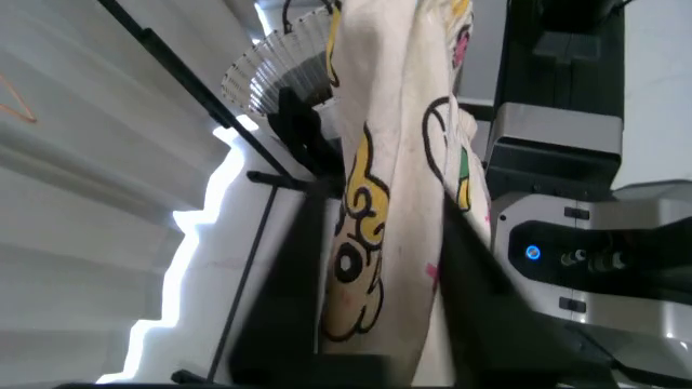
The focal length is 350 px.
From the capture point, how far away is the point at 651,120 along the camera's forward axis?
103.0 centimetres

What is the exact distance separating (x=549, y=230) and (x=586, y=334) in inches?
5.73

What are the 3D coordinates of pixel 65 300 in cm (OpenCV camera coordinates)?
(-75.0, 28.5, 94.0)

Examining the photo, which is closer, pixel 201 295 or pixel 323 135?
pixel 323 135

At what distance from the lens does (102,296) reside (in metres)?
1.03

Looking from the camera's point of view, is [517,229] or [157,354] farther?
[157,354]

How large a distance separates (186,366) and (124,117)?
0.81 m

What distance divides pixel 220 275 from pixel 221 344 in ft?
0.74

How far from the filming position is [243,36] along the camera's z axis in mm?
1412

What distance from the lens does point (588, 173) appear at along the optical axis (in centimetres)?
42.9

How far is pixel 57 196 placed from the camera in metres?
0.89

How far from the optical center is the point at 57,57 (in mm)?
844

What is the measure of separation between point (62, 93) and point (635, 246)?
3.862 ft

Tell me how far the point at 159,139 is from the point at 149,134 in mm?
39

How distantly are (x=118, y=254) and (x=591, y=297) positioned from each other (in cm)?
118.4

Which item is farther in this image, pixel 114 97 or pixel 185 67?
pixel 114 97

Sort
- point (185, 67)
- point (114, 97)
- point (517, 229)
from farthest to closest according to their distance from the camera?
point (114, 97) > point (185, 67) > point (517, 229)

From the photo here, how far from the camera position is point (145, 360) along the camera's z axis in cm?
116.0

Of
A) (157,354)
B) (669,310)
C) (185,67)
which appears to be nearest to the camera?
(669,310)

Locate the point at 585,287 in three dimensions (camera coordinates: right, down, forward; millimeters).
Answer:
(324, 124, 465)

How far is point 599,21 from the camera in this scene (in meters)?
0.44

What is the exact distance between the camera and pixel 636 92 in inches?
41.96

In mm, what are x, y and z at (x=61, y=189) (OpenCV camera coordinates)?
(-726, -16, 896)
